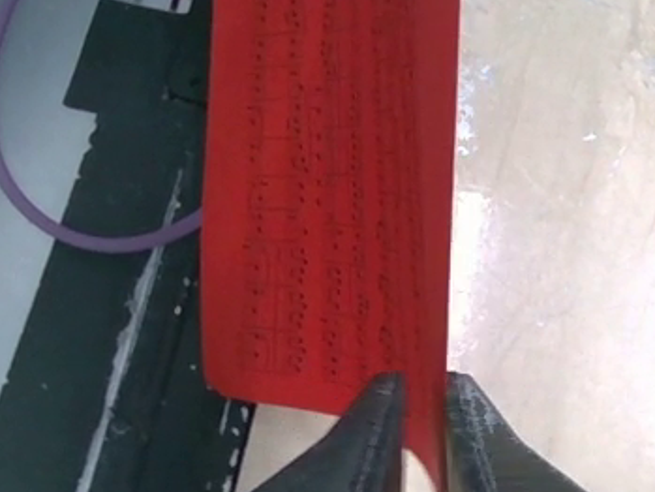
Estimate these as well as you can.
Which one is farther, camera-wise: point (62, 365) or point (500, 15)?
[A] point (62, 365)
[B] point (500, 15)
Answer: B
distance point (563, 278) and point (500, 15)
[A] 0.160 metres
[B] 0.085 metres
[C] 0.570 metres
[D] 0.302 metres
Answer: A
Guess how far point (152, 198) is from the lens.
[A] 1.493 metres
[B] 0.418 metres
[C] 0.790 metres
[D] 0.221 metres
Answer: B
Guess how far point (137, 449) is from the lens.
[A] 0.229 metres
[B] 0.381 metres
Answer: B
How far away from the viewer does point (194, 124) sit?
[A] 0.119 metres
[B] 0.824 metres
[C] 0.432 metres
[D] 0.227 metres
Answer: C
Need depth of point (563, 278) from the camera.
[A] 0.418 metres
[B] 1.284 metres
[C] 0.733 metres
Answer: A
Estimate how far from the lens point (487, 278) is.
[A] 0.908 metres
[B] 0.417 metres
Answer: B
